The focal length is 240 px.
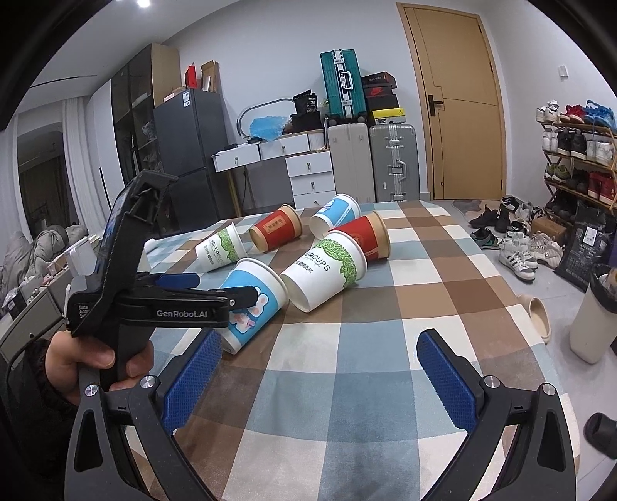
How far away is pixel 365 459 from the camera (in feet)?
0.414

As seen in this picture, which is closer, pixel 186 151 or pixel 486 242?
pixel 486 242

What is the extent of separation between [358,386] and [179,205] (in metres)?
2.503

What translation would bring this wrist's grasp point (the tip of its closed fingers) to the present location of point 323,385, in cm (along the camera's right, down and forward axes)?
(0.4, 7.1, 6.2)

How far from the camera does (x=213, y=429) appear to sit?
15.5 cm

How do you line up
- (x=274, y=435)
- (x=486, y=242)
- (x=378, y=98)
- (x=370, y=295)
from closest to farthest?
1. (x=274, y=435)
2. (x=370, y=295)
3. (x=486, y=242)
4. (x=378, y=98)

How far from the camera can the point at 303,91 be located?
1832 mm

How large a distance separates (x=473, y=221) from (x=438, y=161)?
93.6cm

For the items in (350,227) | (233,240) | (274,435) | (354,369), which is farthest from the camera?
(233,240)

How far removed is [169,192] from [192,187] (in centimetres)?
31.6

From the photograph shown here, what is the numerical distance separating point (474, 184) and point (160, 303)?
2892mm

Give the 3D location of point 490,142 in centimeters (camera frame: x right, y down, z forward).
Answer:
(195.4, -139.5, 187.4)

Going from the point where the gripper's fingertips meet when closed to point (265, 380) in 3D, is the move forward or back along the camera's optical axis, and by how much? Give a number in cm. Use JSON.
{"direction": "forward", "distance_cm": 7.2}

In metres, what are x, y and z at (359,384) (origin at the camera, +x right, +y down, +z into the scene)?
(0.036, 0.105, 0.188)

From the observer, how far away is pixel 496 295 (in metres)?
0.249

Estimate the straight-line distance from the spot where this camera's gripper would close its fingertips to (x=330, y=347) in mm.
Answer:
113

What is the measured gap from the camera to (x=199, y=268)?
435 mm

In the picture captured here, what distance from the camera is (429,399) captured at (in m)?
0.160

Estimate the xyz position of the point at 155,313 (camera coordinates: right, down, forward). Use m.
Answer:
(-0.107, 0.031, 0.126)

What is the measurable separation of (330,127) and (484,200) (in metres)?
1.865

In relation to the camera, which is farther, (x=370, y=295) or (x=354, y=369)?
(x=370, y=295)

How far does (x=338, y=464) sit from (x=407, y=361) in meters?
0.116

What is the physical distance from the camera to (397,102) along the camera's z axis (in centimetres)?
159.9

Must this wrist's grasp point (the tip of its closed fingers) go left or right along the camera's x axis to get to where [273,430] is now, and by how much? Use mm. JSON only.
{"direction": "left", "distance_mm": 38}

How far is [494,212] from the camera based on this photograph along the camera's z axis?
143.4 centimetres

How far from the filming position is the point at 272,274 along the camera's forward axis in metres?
0.253
